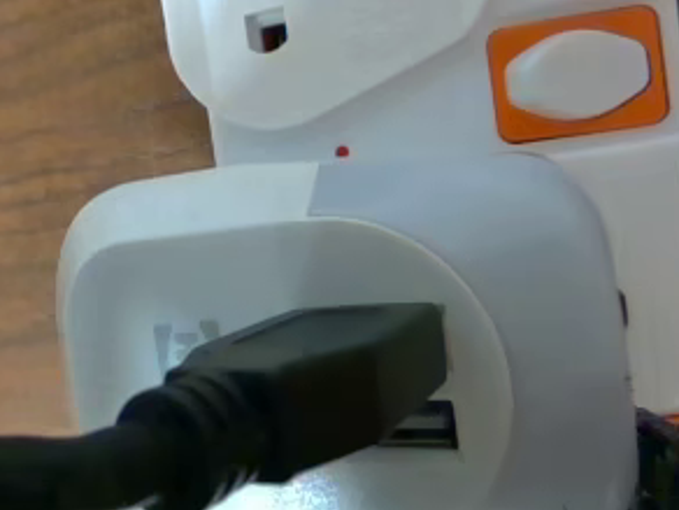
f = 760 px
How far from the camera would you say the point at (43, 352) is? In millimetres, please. About 163mm
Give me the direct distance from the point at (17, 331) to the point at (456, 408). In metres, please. About 0.120m
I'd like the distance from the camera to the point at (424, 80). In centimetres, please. About 10.6cm
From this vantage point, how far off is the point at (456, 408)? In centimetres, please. About 7.9cm
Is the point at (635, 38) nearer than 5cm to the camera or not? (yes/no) No
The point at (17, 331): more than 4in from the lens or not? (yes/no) Yes
